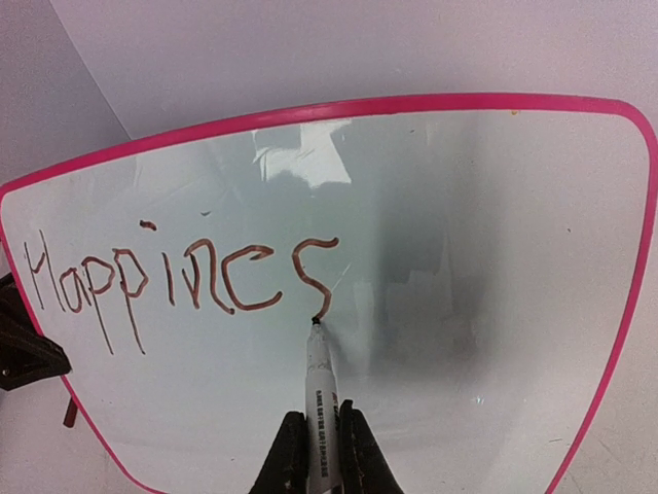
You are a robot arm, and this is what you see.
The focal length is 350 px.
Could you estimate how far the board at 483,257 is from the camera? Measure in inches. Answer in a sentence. The camera is separated from the board at 483,257 by 4.8 in.
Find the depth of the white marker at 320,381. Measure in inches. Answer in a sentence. The range from the camera to the white marker at 320,381 is 4.0 in.
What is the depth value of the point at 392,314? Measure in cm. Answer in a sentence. The point at 392,314 has a depth from the camera of 13.7 cm.
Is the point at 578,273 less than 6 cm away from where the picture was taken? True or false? False.
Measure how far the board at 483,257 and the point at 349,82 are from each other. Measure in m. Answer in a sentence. The actual distance between the board at 483,257 and the point at 349,82 is close to 0.458 m.
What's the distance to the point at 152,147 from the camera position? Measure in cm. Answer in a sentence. The depth of the point at 152,147 is 12.7 cm.
